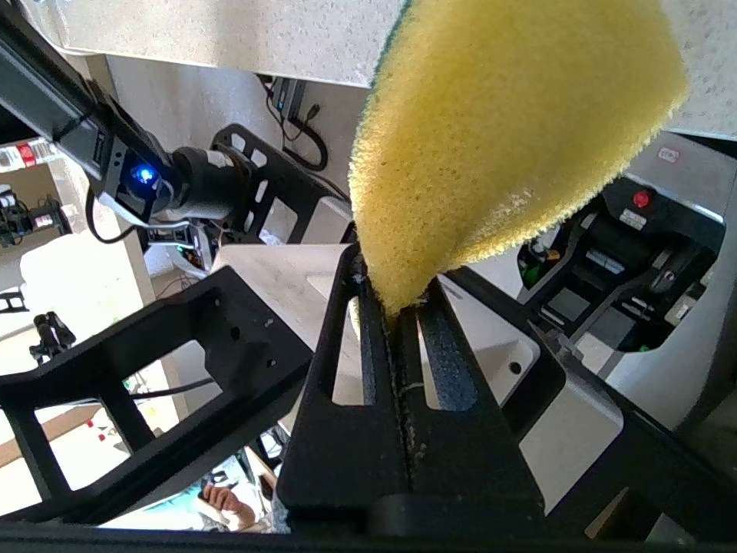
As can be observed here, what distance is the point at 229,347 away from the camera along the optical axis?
0.927ft

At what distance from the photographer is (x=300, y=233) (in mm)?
579

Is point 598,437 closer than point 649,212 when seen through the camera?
Yes

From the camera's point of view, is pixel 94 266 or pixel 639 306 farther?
pixel 94 266

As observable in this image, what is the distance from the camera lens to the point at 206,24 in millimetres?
570

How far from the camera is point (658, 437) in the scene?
0.376 metres

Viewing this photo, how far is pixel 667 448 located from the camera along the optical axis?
1.224ft

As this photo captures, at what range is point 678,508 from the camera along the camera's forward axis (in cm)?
37.1

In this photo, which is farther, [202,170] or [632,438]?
[202,170]

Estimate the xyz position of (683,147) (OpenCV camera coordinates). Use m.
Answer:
(0.500, -0.205, 0.815)

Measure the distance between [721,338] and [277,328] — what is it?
91.9 cm

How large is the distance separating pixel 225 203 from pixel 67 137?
0.196m

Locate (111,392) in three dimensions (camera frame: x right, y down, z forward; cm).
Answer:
(-14.8, 6.7, 27.2)

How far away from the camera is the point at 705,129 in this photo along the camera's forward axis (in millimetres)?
266

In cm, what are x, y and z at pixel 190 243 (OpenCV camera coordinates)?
(-97.5, -18.2, 262.3)

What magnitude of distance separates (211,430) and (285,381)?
0.044 meters

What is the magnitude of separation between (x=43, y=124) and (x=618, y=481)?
57.5 cm

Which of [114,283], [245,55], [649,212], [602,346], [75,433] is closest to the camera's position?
[245,55]

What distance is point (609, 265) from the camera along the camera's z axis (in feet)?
3.252

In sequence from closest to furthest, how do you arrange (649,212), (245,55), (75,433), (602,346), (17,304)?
(245,55) → (649,212) → (602,346) → (17,304) → (75,433)

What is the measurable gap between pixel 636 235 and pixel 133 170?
885 mm

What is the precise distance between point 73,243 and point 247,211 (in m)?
1.218

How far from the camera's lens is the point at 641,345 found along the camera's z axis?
40.80 inches
